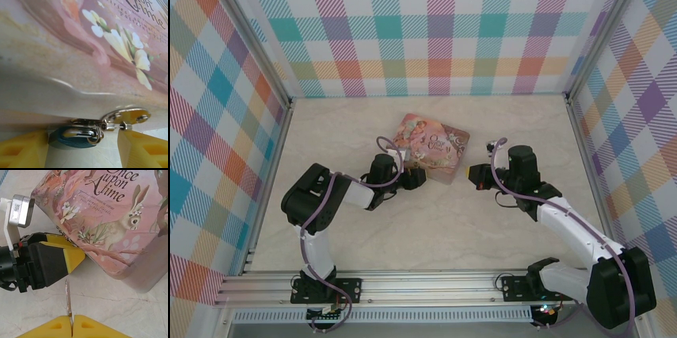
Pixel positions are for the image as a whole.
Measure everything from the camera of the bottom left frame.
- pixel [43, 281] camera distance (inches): 10
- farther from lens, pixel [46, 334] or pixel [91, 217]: pixel [91, 217]
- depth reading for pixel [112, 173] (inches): 10
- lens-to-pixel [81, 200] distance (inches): 10
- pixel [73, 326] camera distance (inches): 3
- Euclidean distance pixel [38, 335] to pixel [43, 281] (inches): 8
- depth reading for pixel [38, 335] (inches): 3
